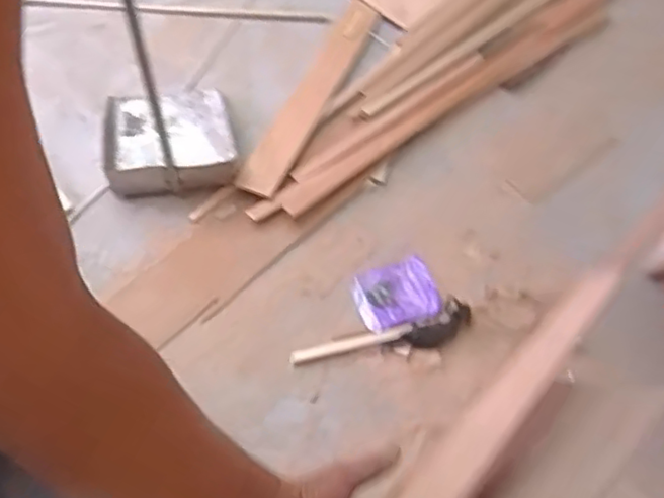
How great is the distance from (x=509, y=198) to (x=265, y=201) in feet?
1.92

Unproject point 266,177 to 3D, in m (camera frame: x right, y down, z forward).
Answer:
(-0.160, -0.175, 1.577)

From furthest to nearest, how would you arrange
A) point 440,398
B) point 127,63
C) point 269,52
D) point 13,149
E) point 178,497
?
point 269,52
point 127,63
point 440,398
point 178,497
point 13,149

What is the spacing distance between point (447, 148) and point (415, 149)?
0.265 ft

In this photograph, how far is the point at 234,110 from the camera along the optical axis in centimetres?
162.5

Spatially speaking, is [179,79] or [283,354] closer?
[283,354]

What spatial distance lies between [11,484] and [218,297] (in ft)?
3.13

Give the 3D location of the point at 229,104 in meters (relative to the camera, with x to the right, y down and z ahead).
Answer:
(-0.261, -0.367, 1.634)

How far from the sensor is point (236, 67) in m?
1.67

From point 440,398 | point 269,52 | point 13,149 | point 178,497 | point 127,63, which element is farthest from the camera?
point 269,52

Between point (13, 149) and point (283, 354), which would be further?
point (283, 354)

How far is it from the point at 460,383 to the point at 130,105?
103.1cm

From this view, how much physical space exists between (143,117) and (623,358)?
4.190 ft

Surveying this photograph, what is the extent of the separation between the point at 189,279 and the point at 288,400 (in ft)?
1.19

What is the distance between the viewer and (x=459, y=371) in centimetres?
137.0

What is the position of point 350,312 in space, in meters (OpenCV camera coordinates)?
(0.042, 0.141, 1.432)

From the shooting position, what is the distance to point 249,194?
1.51 metres

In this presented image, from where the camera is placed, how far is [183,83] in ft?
5.40

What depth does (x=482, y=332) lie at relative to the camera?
55.88 inches

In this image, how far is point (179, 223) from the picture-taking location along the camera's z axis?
58.95 inches

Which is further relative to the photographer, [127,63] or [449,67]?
[449,67]

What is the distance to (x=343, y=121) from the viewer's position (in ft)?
5.31

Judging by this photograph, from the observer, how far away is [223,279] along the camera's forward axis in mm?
1469
